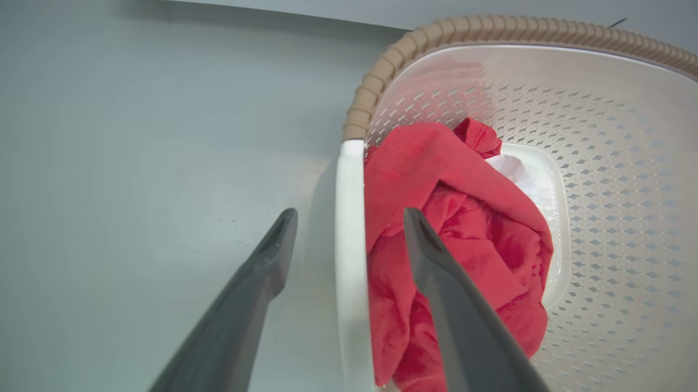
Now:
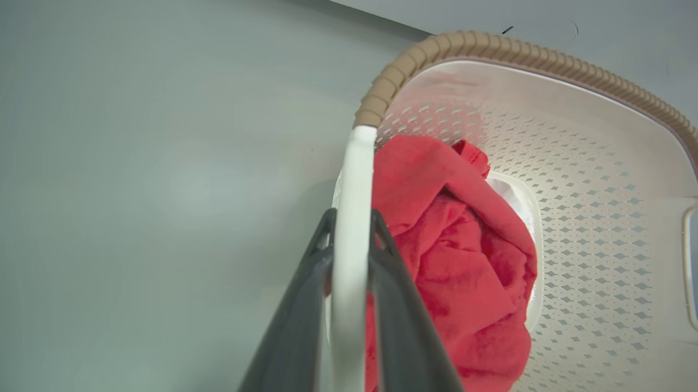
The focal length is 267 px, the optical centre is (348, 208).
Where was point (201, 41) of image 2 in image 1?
[161, 140]
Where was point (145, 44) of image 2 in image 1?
[95, 159]
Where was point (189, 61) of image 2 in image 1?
[150, 169]
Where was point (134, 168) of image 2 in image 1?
[105, 313]
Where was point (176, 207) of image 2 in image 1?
[161, 352]
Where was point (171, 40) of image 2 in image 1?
[125, 147]
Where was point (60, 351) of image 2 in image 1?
out of view
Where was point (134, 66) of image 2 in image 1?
[86, 188]
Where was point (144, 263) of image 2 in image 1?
out of view
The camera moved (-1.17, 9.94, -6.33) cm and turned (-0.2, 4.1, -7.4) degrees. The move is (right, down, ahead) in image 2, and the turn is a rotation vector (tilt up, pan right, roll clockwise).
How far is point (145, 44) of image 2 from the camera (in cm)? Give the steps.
Match in image 1: (95, 159)
Lens distortion: too large to triangulate
Estimated depth ≈ 26.4 cm
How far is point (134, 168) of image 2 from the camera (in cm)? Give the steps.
Match in image 1: (105, 313)
Lens distortion: too large to triangulate
Estimated depth ≈ 25.9 cm
